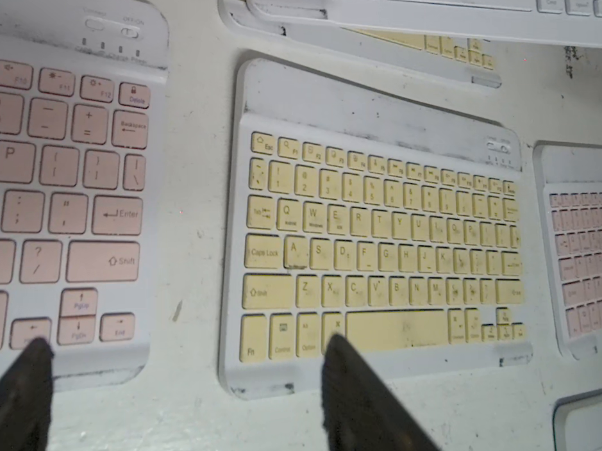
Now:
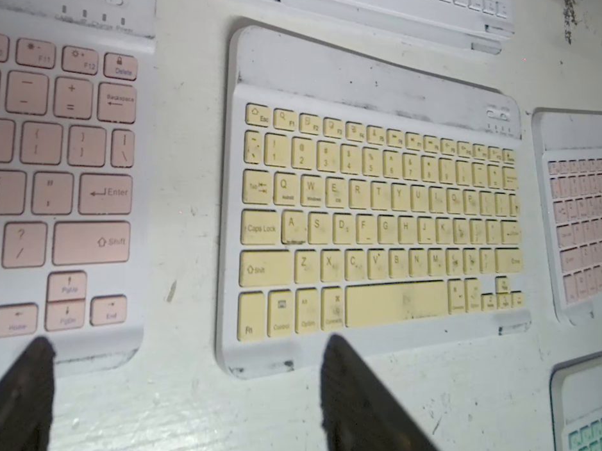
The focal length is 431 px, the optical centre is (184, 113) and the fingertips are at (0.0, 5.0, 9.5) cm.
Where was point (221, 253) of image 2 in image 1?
[225, 275]
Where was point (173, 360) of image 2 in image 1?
[177, 379]
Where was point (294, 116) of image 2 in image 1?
[298, 145]
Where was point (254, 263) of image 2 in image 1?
[257, 286]
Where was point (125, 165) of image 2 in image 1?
[136, 188]
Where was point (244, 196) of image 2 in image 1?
[248, 221]
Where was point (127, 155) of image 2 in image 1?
[139, 179]
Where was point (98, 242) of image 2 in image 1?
[109, 261]
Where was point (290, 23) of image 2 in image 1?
[295, 56]
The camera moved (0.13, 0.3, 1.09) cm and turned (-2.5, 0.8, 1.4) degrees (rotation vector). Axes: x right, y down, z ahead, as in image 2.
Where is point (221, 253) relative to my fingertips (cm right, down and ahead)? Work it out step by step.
Match in image 1: (225, 275)
Lens distortion: small
Corrected for the turn = (225, 275) rotated by (2.5, -0.8, -1.4) degrees = (222, 253)
Disparity in x = 222 − 221 = 1 px, too small to triangulate
Depth ≈ 19.1 cm
Right of the camera ≈ 1.6 cm
Down from the camera ≈ 5.8 cm
Offset = (right, down, depth) − fingertips = (1.6, 5.8, 19.1) − (0.0, 5.0, 9.5) = (1.6, 0.8, 9.6) cm
Would the fingertips close on that exact spot? no
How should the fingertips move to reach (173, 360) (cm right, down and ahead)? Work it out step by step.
Match in image 1: (177, 379)
Lens distortion: small
Corrected for the turn = (177, 379) rotated by (2.5, -0.8, -1.4) degrees = (177, 354)
Disparity in y = 354 − 360 = -6 px, too small to triangulate
Depth ≈ 17.6 cm
Right of the camera ≈ -0.5 cm
Down from the camera ≈ 9.5 cm
Offset = (right, down, depth) − fingertips = (-0.5, 9.5, 17.6) − (0.0, 5.0, 9.5) = (-0.5, 4.5, 8.1) cm
Would the fingertips close on that exact spot? no
